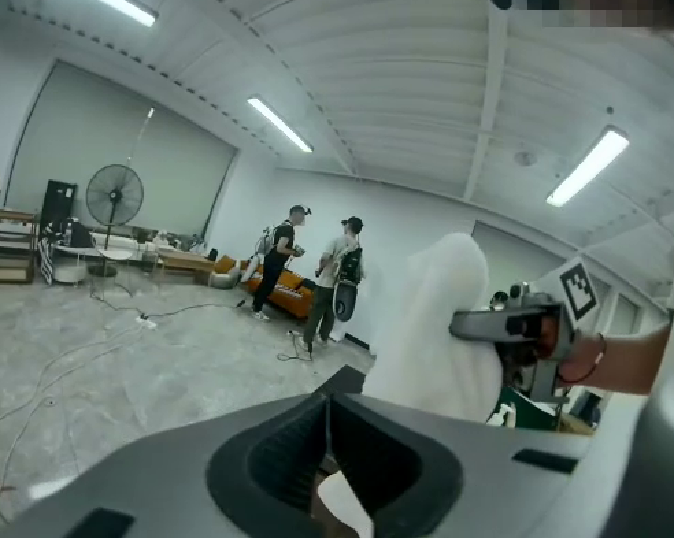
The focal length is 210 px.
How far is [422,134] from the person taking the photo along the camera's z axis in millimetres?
2197

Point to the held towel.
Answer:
(432,327)

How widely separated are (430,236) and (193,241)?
422.1 cm

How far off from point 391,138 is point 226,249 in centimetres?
371.3

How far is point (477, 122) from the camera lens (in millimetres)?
1625

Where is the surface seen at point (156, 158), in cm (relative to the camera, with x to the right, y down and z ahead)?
(-291.8, -192.5, 254.4)

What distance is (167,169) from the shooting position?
2770 millimetres

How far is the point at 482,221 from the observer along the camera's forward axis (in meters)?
2.891

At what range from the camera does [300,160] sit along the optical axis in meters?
4.162

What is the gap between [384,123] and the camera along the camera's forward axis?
89.03 inches

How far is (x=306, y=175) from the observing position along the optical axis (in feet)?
13.847

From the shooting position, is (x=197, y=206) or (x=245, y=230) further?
(x=245, y=230)

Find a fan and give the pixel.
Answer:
(113, 199)

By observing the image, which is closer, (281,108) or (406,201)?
(281,108)

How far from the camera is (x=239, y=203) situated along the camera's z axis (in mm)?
4028

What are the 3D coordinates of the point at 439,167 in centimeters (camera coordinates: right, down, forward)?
(146.1, -146.5, 271.3)

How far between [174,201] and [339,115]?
123.19 inches

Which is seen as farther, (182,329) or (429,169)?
(429,169)

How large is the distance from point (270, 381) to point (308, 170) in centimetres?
390.3
